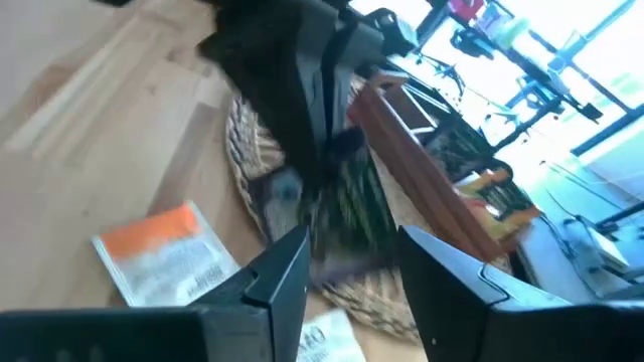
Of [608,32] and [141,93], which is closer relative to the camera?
[141,93]

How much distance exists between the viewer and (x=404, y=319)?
0.266 m

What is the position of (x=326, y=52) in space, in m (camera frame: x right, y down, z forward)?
(0.000, -0.061, 0.153)

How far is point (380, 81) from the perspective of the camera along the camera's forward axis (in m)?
0.394

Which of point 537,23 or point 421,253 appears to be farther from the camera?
point 537,23

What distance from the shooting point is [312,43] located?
131mm

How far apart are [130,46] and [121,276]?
22.3 cm

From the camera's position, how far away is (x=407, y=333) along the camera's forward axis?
10.20 inches

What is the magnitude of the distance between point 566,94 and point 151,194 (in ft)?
9.376

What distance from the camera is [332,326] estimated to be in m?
0.234

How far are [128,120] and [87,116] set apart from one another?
1.03 inches

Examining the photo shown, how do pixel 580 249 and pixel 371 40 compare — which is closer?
pixel 371 40

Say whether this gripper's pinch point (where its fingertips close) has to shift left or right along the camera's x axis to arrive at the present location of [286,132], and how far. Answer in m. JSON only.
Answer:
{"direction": "left", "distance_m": 0.029}

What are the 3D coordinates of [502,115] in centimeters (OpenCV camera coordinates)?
(198.6, -76.6, 368.5)

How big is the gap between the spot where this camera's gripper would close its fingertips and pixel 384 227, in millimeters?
36

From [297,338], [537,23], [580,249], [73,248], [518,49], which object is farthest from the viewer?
[537,23]

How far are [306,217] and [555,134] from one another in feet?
16.077

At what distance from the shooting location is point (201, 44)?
0.450ft

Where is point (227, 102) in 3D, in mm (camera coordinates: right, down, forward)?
(-99, -80, 324)

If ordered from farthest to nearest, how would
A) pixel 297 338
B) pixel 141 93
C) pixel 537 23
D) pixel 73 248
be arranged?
1. pixel 537 23
2. pixel 141 93
3. pixel 73 248
4. pixel 297 338

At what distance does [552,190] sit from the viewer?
3249 mm

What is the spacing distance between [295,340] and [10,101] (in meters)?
0.256

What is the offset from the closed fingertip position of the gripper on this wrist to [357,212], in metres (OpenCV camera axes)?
(0.003, -0.005, 0.038)

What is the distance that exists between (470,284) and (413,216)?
0.300 meters

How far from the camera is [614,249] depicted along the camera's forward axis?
8.933 ft

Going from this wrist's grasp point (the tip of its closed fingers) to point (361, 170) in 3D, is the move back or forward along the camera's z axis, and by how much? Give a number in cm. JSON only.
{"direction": "forward", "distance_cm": 3.7}

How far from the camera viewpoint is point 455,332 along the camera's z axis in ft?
0.229
